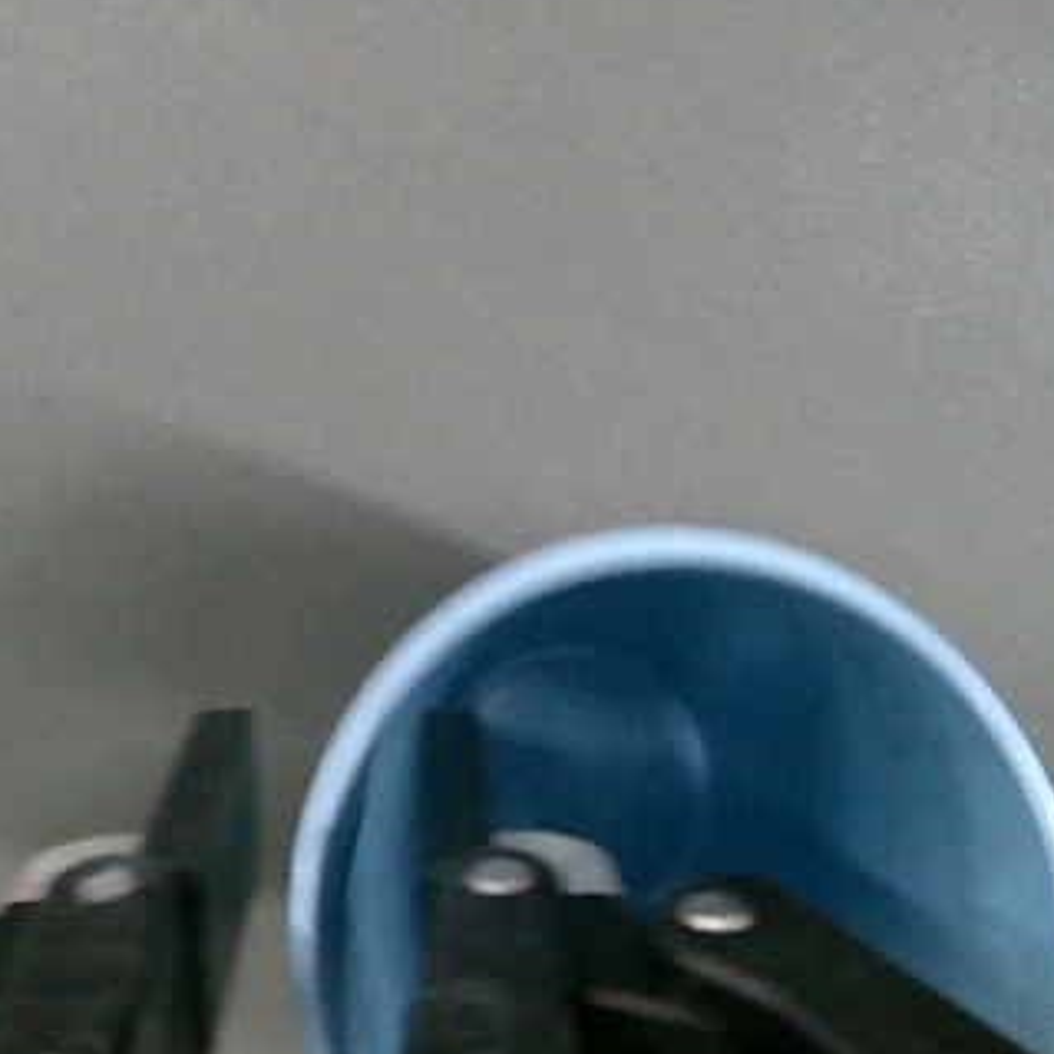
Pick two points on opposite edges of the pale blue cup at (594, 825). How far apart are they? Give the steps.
True size ≈ 9.2 cm
Endpoints: (296, 849), (1050, 789)
Size in pixels = √((1050 − 296)² + (849 − 789)²) = 756 px
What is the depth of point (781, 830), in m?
0.193
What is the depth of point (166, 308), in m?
0.217
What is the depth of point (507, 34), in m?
0.218
